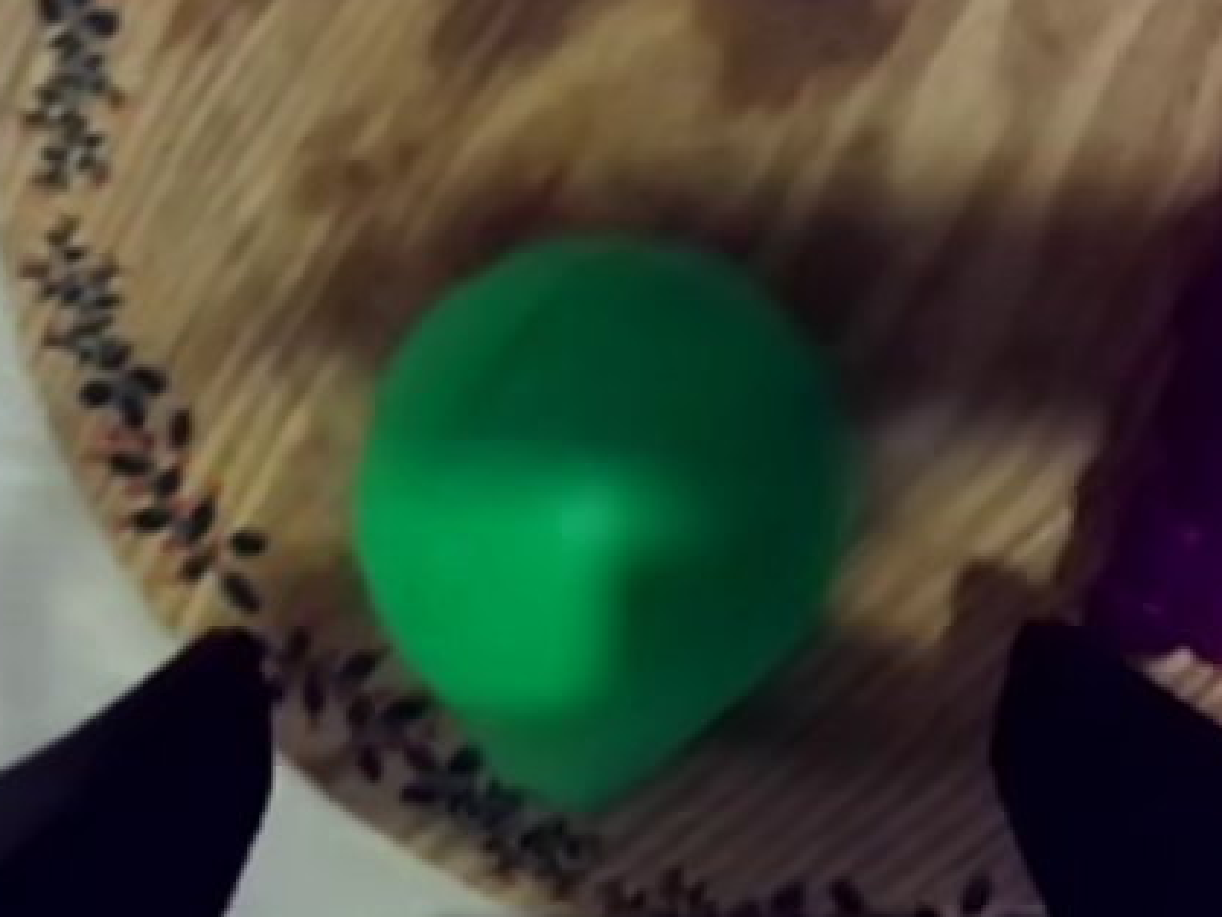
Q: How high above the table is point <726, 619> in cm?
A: 5.5 centimetres
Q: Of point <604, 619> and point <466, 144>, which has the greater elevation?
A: point <604, 619>
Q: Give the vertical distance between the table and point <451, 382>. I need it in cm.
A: 5.9 centimetres
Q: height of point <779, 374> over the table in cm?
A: 4.6 centimetres
